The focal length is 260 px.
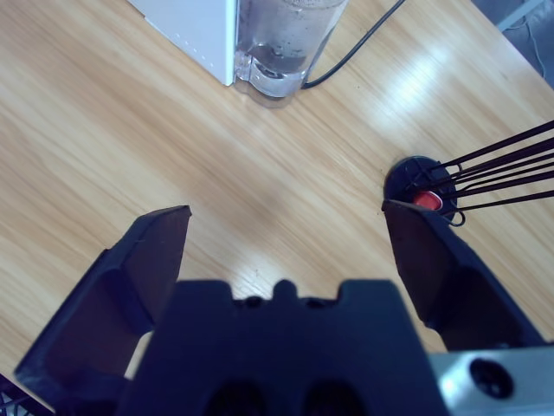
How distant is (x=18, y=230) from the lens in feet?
0.817

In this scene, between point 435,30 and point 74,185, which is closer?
point 74,185

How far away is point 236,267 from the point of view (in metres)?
0.293

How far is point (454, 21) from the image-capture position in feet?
1.334

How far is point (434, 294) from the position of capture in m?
0.082

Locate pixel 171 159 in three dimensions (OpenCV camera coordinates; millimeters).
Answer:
(-127, -69, 290)

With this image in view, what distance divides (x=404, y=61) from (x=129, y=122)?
0.381 m

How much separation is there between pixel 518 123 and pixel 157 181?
55.2 cm

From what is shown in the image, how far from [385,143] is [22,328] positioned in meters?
0.461

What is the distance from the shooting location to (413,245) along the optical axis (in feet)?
0.318

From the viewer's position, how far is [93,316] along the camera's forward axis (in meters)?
0.065

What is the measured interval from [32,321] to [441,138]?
541 millimetres

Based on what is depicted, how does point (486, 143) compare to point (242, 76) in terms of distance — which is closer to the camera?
point (242, 76)

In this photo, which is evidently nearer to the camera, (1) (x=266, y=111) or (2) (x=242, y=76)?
(2) (x=242, y=76)

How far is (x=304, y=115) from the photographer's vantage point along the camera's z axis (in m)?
0.332

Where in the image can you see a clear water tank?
(286, 42)

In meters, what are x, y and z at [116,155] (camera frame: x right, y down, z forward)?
(-0.181, -0.070, 0.277)

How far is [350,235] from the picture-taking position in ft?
1.077
